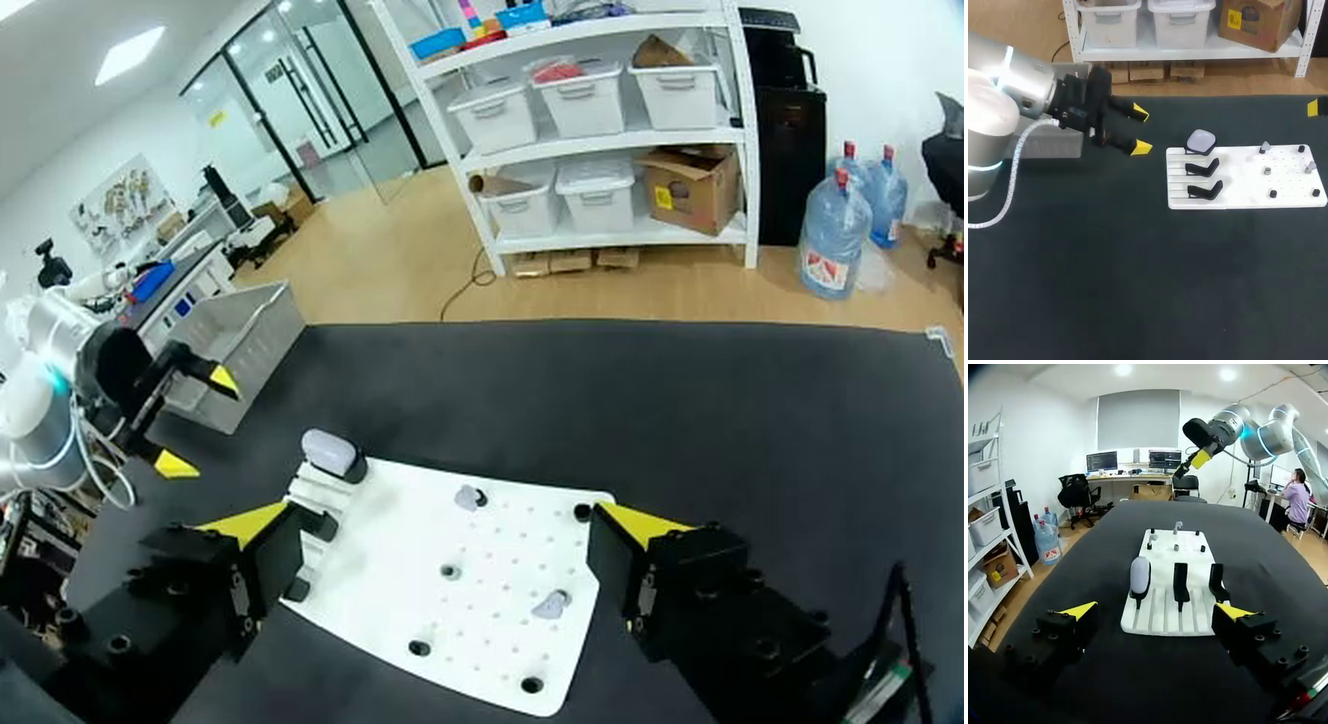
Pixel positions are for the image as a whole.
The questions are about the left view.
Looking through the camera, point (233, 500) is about 38.2 centimetres away.
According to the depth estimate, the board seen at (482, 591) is 23.9 centimetres from the camera.
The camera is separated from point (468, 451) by 33.3 centimetres.
